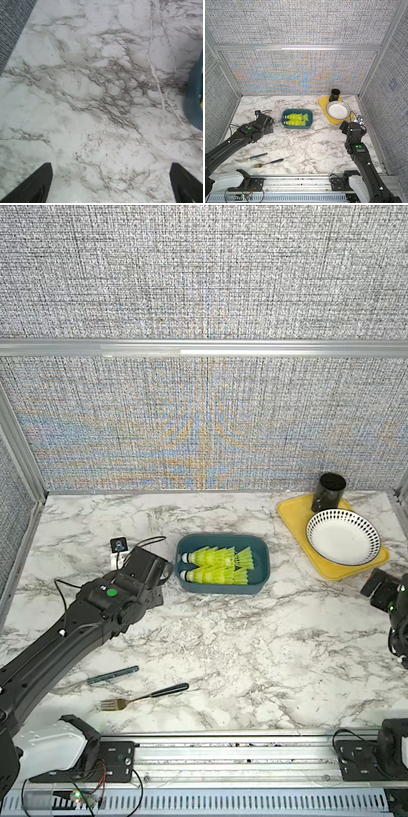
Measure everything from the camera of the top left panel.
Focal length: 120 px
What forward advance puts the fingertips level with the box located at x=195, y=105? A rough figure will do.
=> That'd be 4 inches.
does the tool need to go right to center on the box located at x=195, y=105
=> yes
